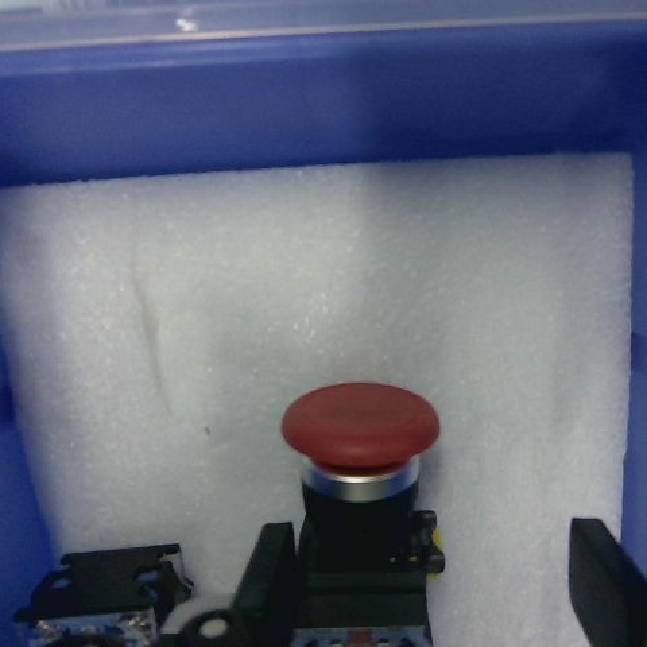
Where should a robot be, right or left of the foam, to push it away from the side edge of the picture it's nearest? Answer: left
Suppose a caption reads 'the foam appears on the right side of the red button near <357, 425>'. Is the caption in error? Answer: yes
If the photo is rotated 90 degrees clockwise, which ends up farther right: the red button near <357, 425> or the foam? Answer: the foam
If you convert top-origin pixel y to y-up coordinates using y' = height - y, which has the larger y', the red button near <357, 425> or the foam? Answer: the foam
